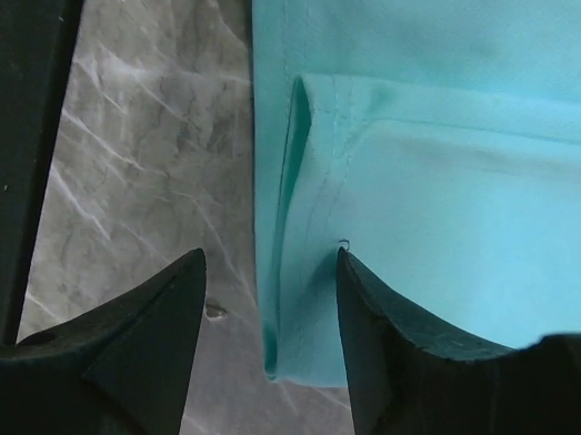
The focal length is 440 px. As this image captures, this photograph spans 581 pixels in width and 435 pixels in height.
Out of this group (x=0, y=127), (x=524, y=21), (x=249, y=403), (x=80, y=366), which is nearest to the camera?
(x=80, y=366)

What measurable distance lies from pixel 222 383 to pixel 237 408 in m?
0.013

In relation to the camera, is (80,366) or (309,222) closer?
(80,366)

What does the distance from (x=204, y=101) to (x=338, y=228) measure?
6.1 cm

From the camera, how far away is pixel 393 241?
0.149 meters

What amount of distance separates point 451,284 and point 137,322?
0.361 feet

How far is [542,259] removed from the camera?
0.493 feet

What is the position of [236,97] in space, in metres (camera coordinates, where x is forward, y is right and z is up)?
(0.143, -0.018, 0.040)

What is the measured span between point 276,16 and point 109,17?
0.054 meters

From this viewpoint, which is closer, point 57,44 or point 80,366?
point 80,366

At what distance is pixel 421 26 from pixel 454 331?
90 millimetres

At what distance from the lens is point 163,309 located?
0.329 feet

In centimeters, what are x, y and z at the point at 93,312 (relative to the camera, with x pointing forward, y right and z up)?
(9.2, -4.2, -2.0)

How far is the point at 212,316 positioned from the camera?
16.8cm

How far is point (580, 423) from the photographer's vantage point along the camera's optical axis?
0.032 metres

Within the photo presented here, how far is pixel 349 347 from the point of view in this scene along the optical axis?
11.8cm

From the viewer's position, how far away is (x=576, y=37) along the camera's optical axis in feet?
0.418

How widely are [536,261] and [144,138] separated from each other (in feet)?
0.462

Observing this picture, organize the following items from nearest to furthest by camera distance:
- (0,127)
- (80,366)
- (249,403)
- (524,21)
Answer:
(80,366) → (524,21) → (0,127) → (249,403)

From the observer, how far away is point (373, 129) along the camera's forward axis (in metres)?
0.134

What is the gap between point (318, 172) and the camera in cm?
14.0

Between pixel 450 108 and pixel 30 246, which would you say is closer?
pixel 450 108

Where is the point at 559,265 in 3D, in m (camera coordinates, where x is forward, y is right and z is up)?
(0.151, 0.093, -0.017)
